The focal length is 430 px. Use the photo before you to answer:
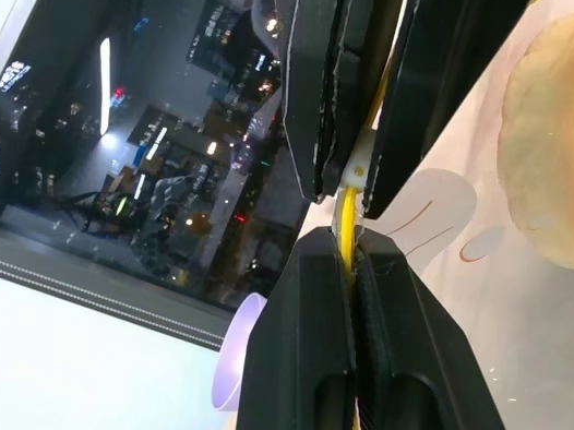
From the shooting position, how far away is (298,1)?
0.216 feet

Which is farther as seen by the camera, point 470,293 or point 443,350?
point 470,293

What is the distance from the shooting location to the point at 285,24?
0.222ft

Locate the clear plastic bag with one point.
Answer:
(494, 301)

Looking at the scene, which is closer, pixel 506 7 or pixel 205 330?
pixel 506 7

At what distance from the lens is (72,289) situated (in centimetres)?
91.4

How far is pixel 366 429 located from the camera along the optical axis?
0.226 feet

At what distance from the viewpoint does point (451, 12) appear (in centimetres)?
6.0

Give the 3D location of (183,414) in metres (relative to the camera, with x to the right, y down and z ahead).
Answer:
(-0.195, 0.377, 0.823)

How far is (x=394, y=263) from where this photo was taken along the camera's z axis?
0.240 feet

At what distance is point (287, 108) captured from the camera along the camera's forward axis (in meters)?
0.07

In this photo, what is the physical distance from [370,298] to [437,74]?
0.119 ft

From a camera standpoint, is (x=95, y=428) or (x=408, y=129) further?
(x=95, y=428)

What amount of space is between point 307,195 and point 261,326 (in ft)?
0.10

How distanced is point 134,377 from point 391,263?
2.810 ft

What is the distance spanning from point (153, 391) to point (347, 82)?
0.87 m

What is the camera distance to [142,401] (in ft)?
2.67

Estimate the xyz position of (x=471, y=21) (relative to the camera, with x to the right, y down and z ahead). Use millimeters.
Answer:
(27, -28, 61)
